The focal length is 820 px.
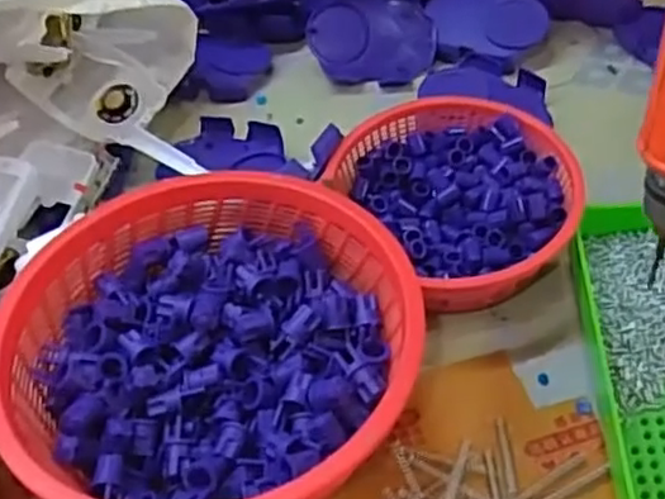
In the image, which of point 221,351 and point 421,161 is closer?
point 221,351

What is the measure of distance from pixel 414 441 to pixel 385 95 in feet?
0.85

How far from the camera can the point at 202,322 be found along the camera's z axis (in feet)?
1.25

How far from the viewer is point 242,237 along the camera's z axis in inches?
16.37

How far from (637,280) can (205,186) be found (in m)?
0.22

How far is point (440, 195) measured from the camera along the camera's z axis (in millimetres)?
453

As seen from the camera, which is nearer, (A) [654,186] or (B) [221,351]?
(A) [654,186]

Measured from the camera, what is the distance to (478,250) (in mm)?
425

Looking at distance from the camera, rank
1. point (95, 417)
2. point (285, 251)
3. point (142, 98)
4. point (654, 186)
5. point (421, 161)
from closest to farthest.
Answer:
point (654, 186) → point (95, 417) → point (285, 251) → point (421, 161) → point (142, 98)

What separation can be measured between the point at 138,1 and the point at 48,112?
0.11m

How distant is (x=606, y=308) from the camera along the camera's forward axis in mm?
405

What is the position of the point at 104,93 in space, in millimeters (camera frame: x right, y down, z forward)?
(-145, -100, 527)

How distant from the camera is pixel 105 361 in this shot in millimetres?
377

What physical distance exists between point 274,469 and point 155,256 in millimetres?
127

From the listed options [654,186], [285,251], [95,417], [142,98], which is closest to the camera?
[654,186]

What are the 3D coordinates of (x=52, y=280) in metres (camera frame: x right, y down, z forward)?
(-0.130, 0.014, 0.387)

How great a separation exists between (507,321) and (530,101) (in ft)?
0.53

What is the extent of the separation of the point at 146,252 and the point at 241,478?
12.3 centimetres

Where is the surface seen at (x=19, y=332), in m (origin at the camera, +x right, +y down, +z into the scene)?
(-0.138, 0.037, 0.368)

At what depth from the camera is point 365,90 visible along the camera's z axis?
1.852 ft

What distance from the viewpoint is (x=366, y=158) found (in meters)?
0.47

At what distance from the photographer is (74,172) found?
1.639ft

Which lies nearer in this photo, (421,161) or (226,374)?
(226,374)
